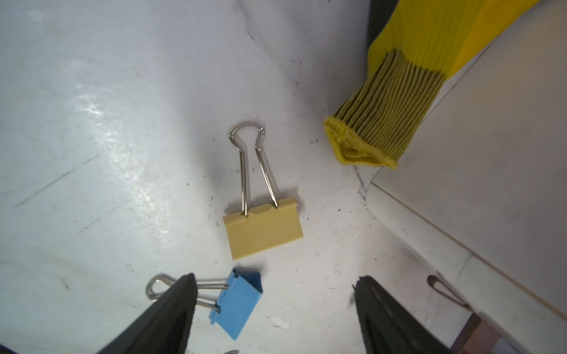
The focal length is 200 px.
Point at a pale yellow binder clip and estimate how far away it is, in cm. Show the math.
Pixel: (266, 226)
Opposite edges: (238, 123), (269, 248)
Apparent span = √((269 − 238)² + (248 − 123)²) = 129 px
True span ≈ 8.3 cm
Depth = focal length × true span / apparent span = 200 × 8.3 / 129 = 12.9 cm
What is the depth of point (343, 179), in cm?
15.9
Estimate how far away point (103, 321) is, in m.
0.143
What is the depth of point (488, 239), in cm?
10.2
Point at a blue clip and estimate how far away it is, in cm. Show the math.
Pixel: (237, 301)
Opposite edges: (222, 327), (252, 272)
Apparent span = √((252 − 222)² + (327 − 272)²) = 63 px
True span ≈ 5.0 cm
Depth = focal length × true span / apparent span = 200 × 5.0 / 63 = 15.9 cm
